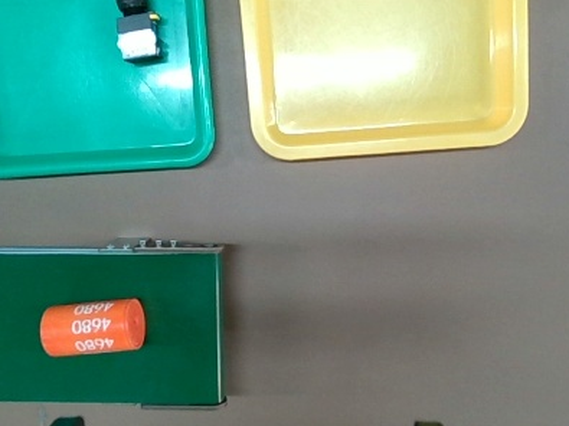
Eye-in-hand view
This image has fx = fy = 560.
What depth does the camera see the spot at pixel <111, 195> at in metres? Roughly is fine. Format: JSON
=> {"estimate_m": 0.58}
Find the distance between the spot at pixel <369, 65> and the spot at pixel <497, 138>. Give it in metres. Roughly is fine. Format: JSON
=> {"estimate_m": 0.14}
Need depth of the spot at pixel <6, 42> from the camera. Give it in metres. Roughly is fine. Format: JSON
=> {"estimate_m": 0.56}
What's the distance to the spot at pixel <153, 179> from the camera position in metres? Roughly is fine. Format: JSON
=> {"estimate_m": 0.58}
i need the depth for the spot at pixel <497, 138>
Give it in metres. Roughly is fine. Format: JSON
=> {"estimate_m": 0.54}
